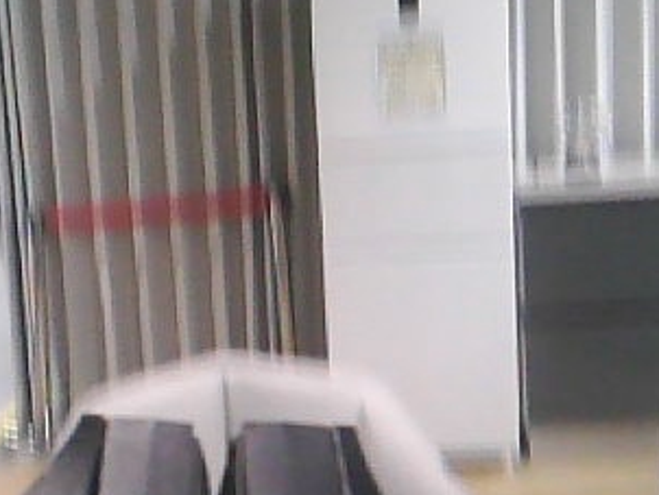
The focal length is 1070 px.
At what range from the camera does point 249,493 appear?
10.0 cm

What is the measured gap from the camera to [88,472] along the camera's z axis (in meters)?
0.100

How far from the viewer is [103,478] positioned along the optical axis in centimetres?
9.9

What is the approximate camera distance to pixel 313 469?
0.347 feet

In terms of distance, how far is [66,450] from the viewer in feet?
0.340
